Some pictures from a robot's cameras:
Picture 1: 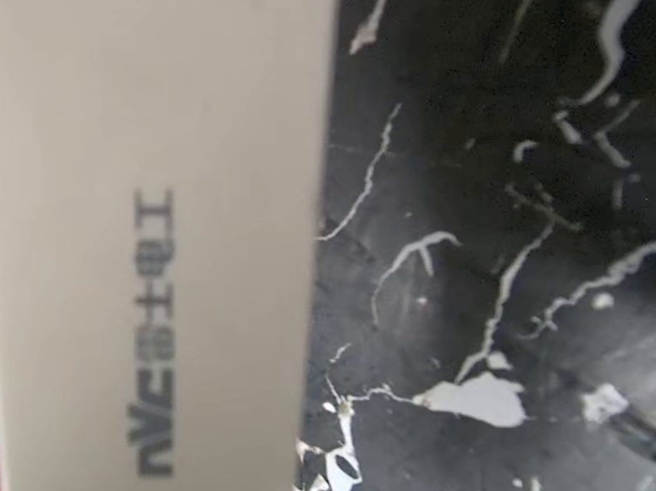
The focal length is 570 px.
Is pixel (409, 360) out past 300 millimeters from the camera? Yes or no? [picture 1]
no
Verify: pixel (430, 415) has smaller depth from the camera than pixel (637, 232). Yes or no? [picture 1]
no
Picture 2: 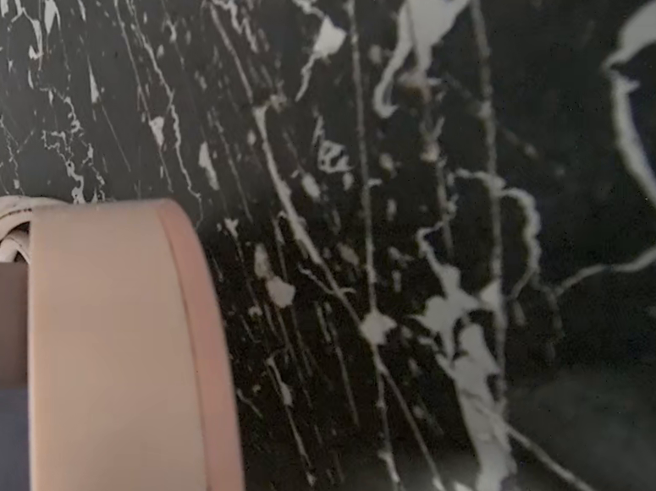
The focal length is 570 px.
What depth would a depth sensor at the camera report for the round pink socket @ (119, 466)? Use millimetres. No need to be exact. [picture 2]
61 millimeters
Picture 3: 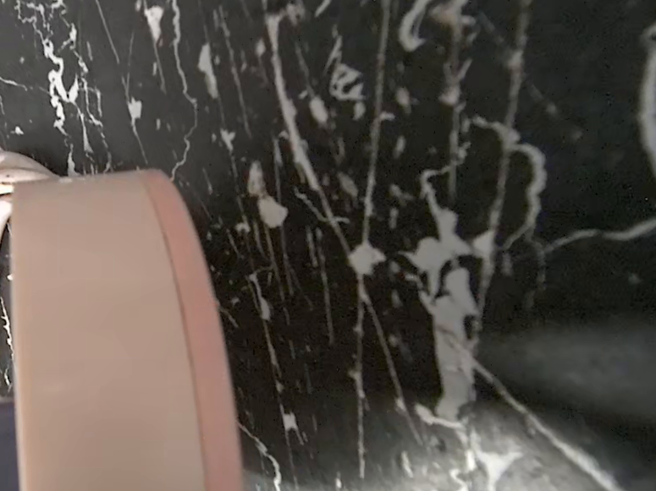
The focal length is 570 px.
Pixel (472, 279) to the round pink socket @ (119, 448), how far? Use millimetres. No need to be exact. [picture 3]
68 millimeters
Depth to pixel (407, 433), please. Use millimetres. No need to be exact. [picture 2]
116 millimeters
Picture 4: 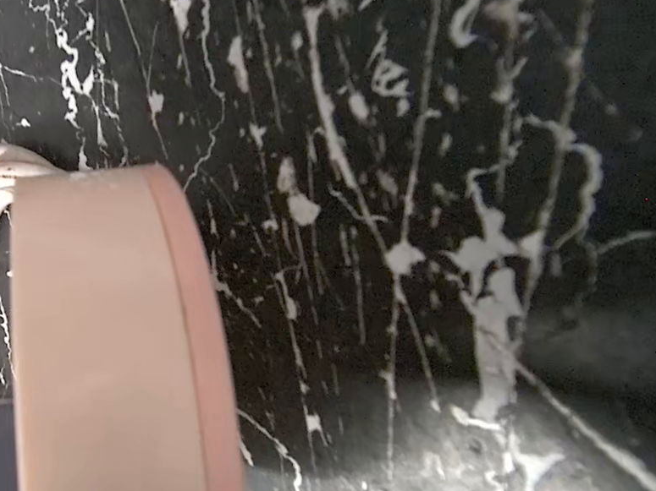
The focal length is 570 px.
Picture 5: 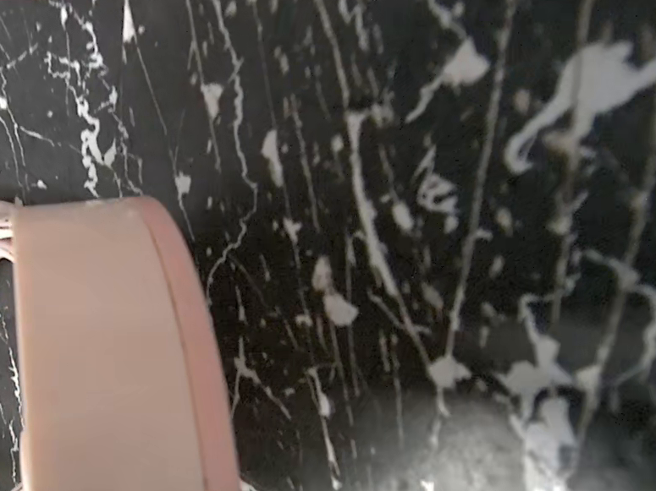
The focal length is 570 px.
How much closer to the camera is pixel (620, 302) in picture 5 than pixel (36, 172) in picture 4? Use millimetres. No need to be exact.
61 millimeters
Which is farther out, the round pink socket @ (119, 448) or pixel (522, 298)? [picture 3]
pixel (522, 298)
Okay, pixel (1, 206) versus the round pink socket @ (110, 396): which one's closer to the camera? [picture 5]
the round pink socket @ (110, 396)
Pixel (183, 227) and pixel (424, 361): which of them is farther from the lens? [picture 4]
pixel (424, 361)
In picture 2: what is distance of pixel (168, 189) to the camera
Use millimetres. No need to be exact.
146 millimeters
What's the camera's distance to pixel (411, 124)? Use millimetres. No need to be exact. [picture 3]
108 millimeters
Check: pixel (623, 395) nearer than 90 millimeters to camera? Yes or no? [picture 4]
no
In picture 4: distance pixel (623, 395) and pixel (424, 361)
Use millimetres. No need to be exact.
31 millimeters
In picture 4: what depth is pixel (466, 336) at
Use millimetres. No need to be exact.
118 millimeters
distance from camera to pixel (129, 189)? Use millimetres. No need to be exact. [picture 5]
146 millimeters
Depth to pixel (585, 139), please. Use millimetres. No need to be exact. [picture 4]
105 millimeters
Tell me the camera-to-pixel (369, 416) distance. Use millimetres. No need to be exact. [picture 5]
127 millimeters
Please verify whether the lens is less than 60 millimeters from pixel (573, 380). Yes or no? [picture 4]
no
